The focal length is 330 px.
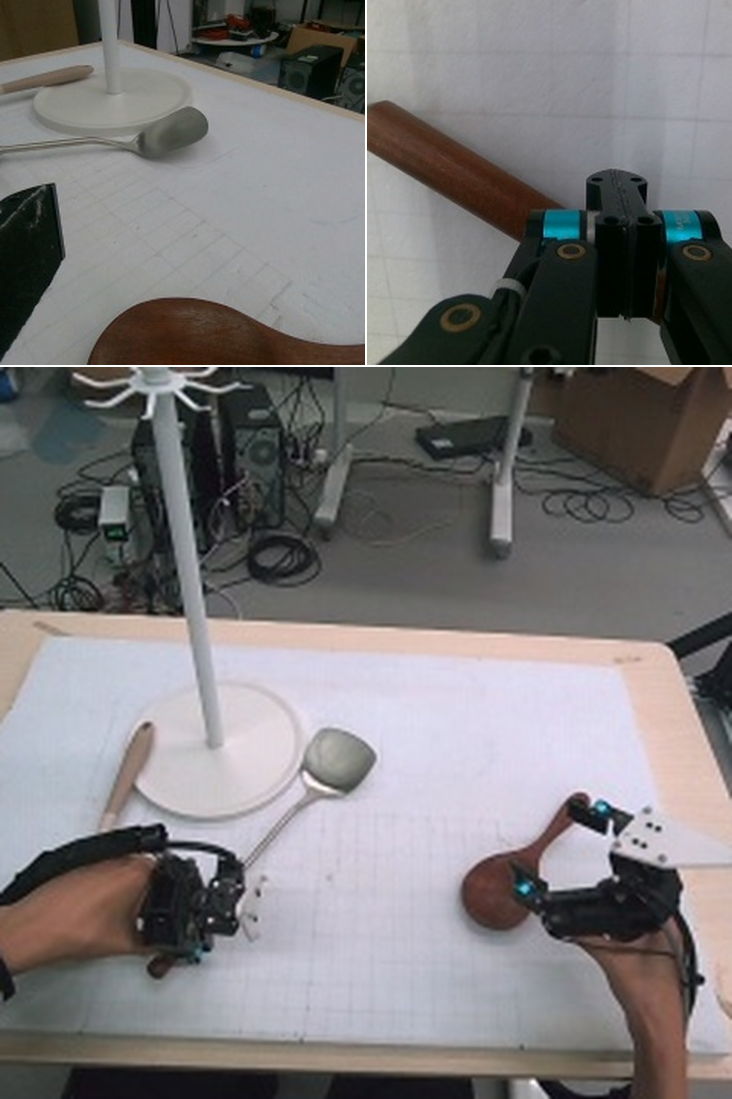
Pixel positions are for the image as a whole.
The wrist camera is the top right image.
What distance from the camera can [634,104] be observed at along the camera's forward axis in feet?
0.35

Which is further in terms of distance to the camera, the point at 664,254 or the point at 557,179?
the point at 557,179

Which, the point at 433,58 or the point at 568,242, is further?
the point at 433,58

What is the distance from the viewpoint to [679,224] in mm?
72

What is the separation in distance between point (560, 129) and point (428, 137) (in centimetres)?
4.3

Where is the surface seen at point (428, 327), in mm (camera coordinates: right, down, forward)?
(-19, 23, 54)

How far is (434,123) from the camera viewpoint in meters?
0.12

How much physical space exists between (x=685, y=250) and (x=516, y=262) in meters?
0.04

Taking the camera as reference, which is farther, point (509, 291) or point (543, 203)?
point (543, 203)

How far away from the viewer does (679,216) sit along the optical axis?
74mm

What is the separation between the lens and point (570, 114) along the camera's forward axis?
0.366 ft

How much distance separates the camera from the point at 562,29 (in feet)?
0.34

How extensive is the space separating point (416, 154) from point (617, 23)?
75 mm

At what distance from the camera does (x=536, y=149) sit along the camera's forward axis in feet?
0.38

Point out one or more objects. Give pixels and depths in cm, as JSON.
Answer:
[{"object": "spatula handle", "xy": [442, 166], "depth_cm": 11.0}]

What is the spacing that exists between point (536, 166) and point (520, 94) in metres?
0.03

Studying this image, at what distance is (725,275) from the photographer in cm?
5.8

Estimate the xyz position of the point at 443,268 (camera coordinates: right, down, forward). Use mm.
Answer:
(-42, 35, 138)
